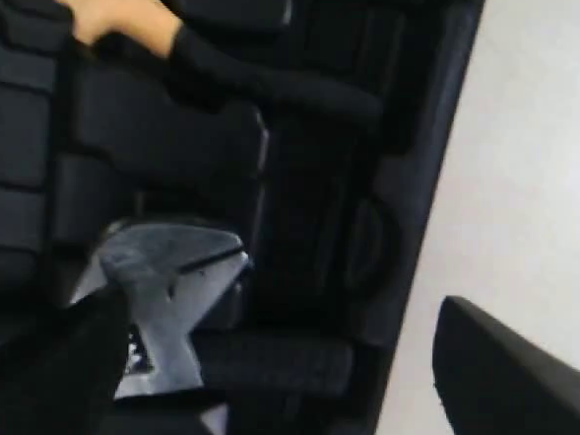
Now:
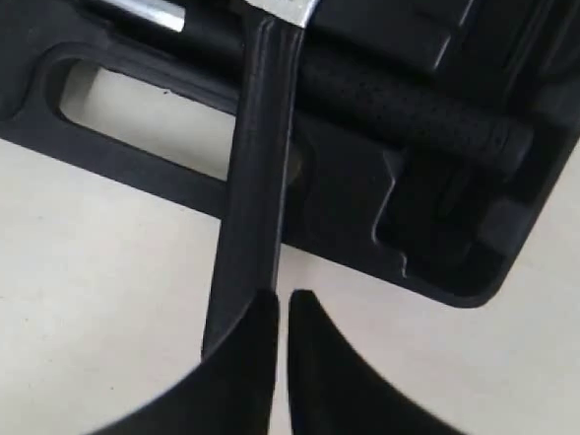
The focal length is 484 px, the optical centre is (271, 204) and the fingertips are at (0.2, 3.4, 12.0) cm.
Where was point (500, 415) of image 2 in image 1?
out of view
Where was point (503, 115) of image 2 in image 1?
[319, 339]
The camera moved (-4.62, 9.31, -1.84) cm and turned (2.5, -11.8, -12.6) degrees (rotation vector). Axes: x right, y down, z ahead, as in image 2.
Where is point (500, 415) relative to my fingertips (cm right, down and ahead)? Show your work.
Match in image 1: out of view, so can't triangulate
Depth by eye ≈ 23.1 cm
Right of the camera = (x - centre x) * depth / focal length = (500 - 271) * 23.1 / 484 = 10.9 cm
Down from the camera = (y - centre y) * depth / focal length = (415 - 204) * 23.1 / 484 = 10.1 cm
From the fingertips = (right, down, depth) - fingertips = (10.9, 10.1, 23.1) - (0.2, 3.4, 12.0) = (10.7, 6.7, 11.1) cm
If I closed now, would that point be between the fingertips? no
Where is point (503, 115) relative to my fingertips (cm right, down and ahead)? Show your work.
Match in image 1: (319, 339)
Lens distortion: small
With the camera's turn undone = (319, 339) rotated by (-2.5, 11.8, 12.6) degrees = (389, 386)
Parallax in y = 386 - 115 = 271 px
Pixels from centre = 386 - 204 = 182 px
Depth = (focal length * move down - pixels from centre * move ahead) / parallax = (484 * 9.31 - 182 * (-1.84)) / 271 = (4506.04 - (-334.88)) / 271 = 4840.92 / 271 = 17.9 cm
Right of the camera = (x - centre x) * depth / focal length = (503 - 271) * 17.9 / 484 = 8.6 cm
Down from the camera = (y - centre y) * depth / focal length = (115 - 204) * 17.9 / 484 = -3.3 cm
From the fingertips = (right, down, depth) - fingertips = (8.6, -3.3, 17.9) - (0.2, 3.4, 12.0) = (8.4, -6.7, 5.9) cm
If I closed now, would that point be between the fingertips? no
